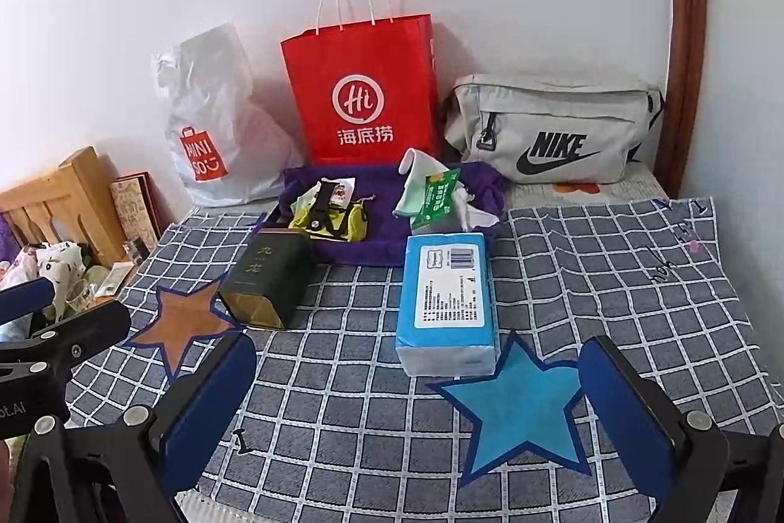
Which of the blue tissue pack or the grey Nike bag seen at (x=542, y=128) would leave more free room in a box after being packed?
Answer:
the blue tissue pack
If this photo were flipped upside down, would the green wet-wipe packet seen at (x=439, y=187) appear above the blue tissue pack?
Answer:
no
If you wanted to hide one of these under the other, which would go on top, the blue tissue pack or the grey Nike bag seen at (x=542, y=128)?
Answer:
the grey Nike bag
